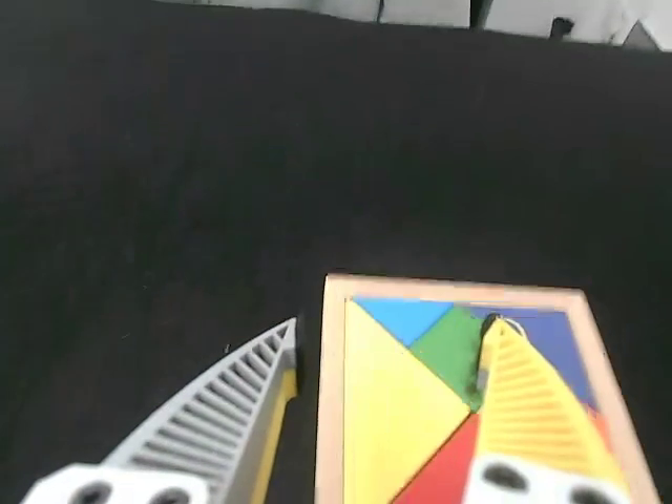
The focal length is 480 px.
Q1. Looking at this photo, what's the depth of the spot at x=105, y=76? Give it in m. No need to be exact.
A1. Approximately 0.31 m.

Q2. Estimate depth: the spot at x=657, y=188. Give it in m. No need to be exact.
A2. It's roughly 0.27 m from the lens.

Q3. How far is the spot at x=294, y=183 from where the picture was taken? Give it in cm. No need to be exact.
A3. It's roughly 26 cm from the lens.

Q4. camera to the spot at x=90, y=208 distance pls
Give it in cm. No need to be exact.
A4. Close to 24 cm.

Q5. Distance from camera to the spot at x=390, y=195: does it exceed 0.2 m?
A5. Yep

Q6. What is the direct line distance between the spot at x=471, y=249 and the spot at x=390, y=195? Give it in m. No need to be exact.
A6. About 0.05 m, straight-line.

